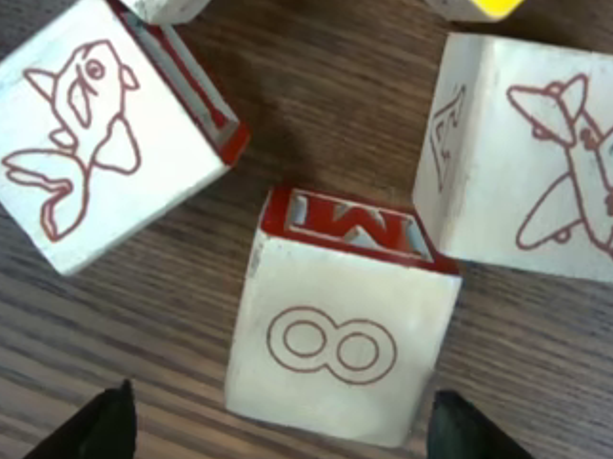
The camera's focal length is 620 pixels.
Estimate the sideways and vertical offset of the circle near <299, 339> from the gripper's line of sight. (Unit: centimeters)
Roughly 0.3 cm right and 1.5 cm up.
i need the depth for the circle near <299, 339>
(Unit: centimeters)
Depth: 8.9 cm.
